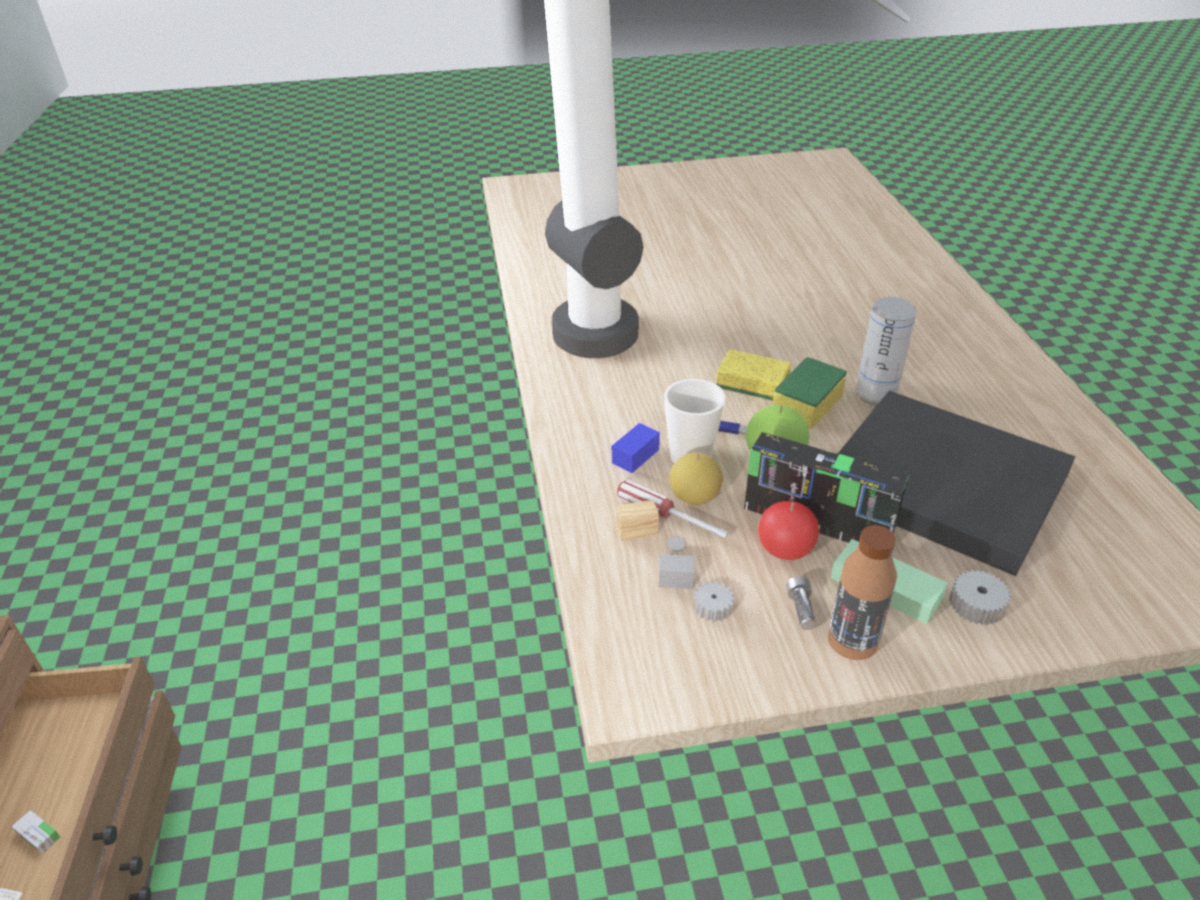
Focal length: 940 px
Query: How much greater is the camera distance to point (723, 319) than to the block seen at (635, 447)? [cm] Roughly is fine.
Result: 27 cm.
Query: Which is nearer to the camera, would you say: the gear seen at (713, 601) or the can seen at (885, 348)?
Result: The gear.
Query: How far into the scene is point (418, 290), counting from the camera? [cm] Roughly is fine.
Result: 322 cm.
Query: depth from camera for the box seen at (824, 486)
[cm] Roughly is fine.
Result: 99 cm.
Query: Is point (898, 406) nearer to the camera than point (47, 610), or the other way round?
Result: Point (898, 406).
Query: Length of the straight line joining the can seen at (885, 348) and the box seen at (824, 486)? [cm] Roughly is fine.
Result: 26 cm.
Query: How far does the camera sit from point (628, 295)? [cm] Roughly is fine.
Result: 143 cm.
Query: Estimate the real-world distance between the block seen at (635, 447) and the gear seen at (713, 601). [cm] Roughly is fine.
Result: 24 cm.
